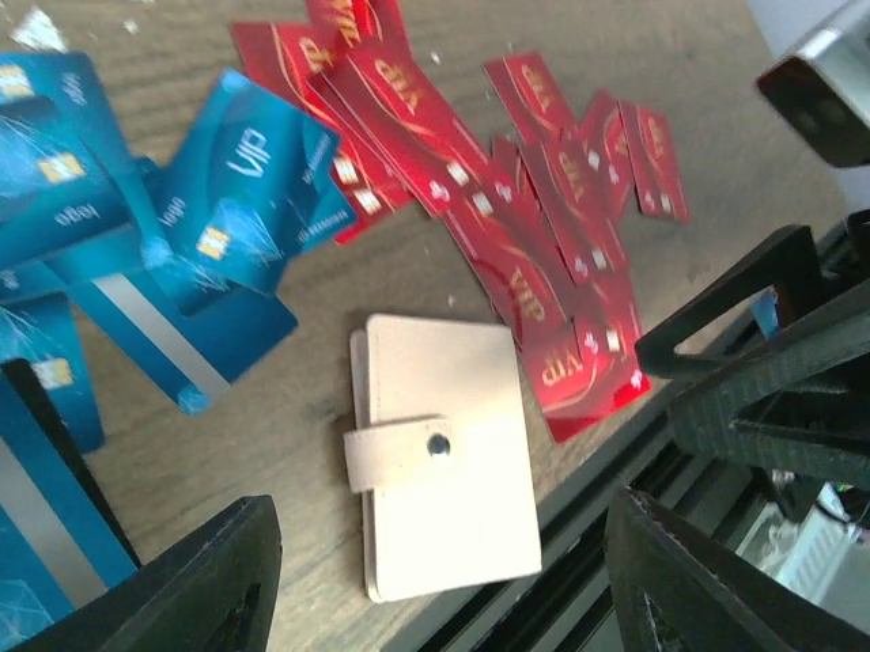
Question: If the gripper moved left, as seen from its wrist camera, would that carry it toward the blue card @ (61,78)?
Answer: Yes.

Question: Of the blue card @ (61,78) and the red card @ (647,129), is the blue card @ (61,78) the one that isn't nearer the camera?
Answer: No.

Question: After a horizontal flip of the picture, which one should I tell a viewer is the rightmost, the VIP card @ (234,218) or the blue card @ (61,78)?
Answer: The blue card.

Question: A person stands across from the camera looking straight at it. To that person, is the VIP card @ (234,218) on the right or left side of the red card @ (647,129)?
Answer: Right.

Question: In a camera coordinate system whose z axis points into the scene, would the VIP card @ (234,218) sit at a lower z than the red card @ (647,129)?
Answer: Yes.

Question: If you stood where the camera is, facing the same way, which way, right or left, would you turn your head to look straight at the red card @ (647,129)?
Answer: Right.

